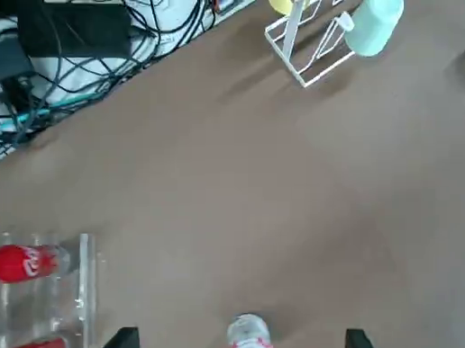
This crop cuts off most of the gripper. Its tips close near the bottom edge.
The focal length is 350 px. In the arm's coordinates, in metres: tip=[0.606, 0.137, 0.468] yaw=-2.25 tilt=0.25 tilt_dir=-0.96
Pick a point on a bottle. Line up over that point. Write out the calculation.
Bottle: pixel (8, 264)
Where the gripper would land: (244, 279)
Gap right in the image ≈ -0.296 m
Gap up in the image ≈ 0.026 m
Image right, in the arm's axes = (cos(yaw), sin(yaw)) = (cos(-2.25), sin(-2.25)) = (-0.628, -0.778)
Image up, in the arm's axes = (-sin(yaw), cos(yaw)) = (0.778, -0.628)
Move = gap right × image right + gap up × image up = -0.296 × (-0.628, -0.778) + 0.026 × (0.778, -0.628) = (0.206, 0.214) m
New position = tip + move = (0.606, 0.137) + (0.206, 0.214) = (0.812, 0.351) m
Length of the move = √(0.206² + 0.214²) = 0.297 m
Already lined up (within 0.02 m)? 0.297 ≥ 0.02, so no
